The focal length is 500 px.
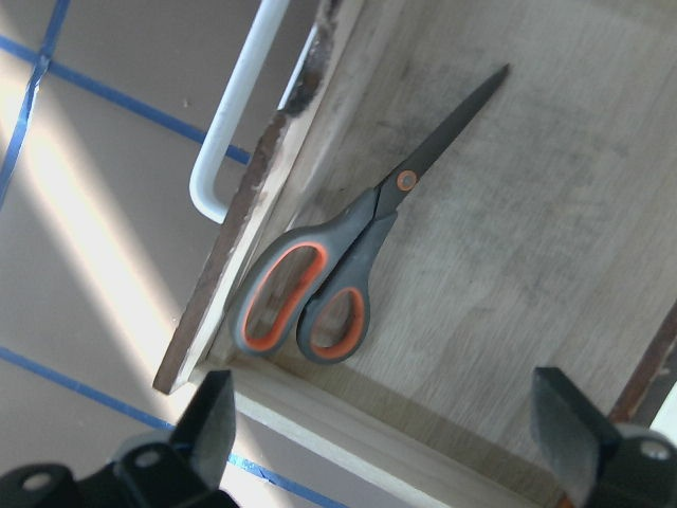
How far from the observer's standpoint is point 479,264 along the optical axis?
0.879 ft

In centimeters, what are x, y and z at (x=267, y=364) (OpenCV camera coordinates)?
(-4.5, 6.4, 28.0)

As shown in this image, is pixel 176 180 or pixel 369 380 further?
pixel 176 180

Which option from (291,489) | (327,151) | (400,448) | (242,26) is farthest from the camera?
(291,489)

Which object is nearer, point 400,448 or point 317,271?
point 317,271

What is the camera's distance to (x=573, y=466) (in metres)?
0.112

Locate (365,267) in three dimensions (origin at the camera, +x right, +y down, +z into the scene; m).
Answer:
(0.010, 0.008, 0.257)

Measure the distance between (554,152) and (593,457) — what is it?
7.45 inches

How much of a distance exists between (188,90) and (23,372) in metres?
0.276

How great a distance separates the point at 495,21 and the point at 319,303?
17.0cm

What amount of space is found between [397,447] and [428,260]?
102 millimetres

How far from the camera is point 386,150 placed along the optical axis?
10.59 inches

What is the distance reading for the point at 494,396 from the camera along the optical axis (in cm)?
27.5

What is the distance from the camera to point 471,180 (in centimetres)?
26.4

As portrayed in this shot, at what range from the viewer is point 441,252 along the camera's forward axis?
0.270 meters

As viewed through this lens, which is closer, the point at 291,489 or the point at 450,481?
the point at 450,481

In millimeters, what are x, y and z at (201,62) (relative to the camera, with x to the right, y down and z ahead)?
(-110, -143, 373)

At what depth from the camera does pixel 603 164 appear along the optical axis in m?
0.254

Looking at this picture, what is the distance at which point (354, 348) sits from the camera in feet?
0.890

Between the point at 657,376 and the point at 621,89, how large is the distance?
0.483 feet

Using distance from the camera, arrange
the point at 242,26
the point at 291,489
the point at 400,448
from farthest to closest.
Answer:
the point at 291,489
the point at 242,26
the point at 400,448

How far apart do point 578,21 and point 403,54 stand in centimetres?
8.8

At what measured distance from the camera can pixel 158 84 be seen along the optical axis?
37.6 centimetres
